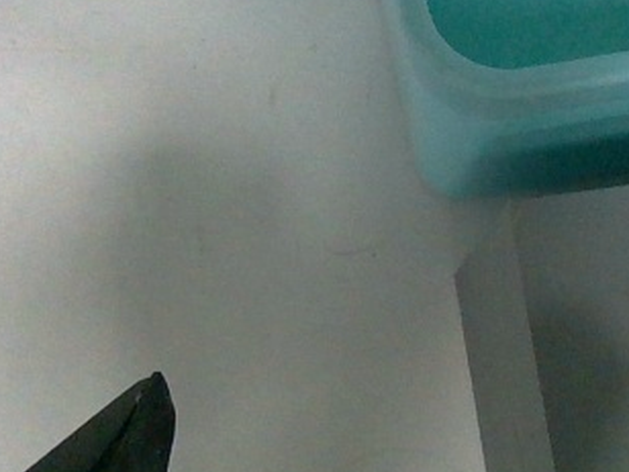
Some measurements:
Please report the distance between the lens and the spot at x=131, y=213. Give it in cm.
20.7 cm

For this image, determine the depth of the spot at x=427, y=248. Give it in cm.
20.1 cm

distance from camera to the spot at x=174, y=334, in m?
0.201 m

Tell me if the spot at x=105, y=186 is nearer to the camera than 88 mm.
no

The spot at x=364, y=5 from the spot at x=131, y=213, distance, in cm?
8.0 cm

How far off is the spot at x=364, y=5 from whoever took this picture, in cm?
21.4 cm

